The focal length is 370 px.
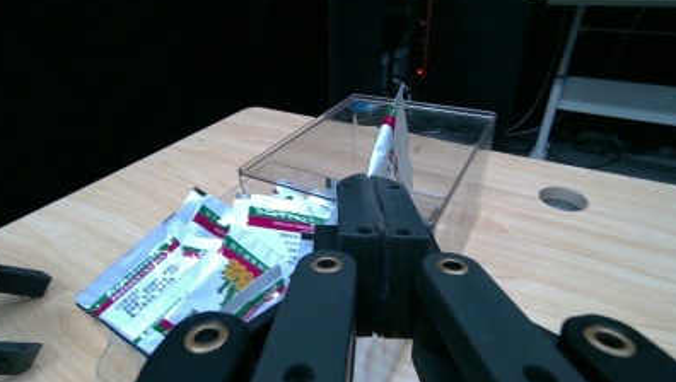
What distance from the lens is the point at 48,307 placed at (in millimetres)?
318

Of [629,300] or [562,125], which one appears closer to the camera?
[629,300]

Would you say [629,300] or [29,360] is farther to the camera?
[629,300]

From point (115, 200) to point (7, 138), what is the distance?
2.107ft

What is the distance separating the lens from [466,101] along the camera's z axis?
1.645 meters

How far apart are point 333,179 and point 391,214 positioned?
0.184m

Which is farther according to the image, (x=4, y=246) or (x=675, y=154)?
(x=675, y=154)

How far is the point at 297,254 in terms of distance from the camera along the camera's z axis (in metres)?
0.240

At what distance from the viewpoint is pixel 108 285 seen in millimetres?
205

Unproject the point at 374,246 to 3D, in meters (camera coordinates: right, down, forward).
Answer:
(0.008, 0.012, 0.082)

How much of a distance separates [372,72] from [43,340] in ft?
4.753

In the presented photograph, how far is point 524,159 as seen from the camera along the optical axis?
0.492m

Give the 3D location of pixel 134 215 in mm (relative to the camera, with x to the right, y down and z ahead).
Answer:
(-235, 29, 425)

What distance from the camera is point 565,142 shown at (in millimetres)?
1838

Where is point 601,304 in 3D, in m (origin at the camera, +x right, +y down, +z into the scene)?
(0.212, 0.091, 0.295)

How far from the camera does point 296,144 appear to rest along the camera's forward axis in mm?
335

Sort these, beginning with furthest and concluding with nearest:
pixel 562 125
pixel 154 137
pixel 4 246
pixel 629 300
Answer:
1. pixel 562 125
2. pixel 154 137
3. pixel 4 246
4. pixel 629 300

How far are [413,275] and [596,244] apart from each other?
0.358m

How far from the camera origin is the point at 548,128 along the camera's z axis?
1635mm

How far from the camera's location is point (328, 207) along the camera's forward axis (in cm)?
26.2

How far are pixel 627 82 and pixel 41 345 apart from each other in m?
2.006

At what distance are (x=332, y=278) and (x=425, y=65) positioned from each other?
2003 millimetres

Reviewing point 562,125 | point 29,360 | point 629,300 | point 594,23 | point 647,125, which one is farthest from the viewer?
point 562,125
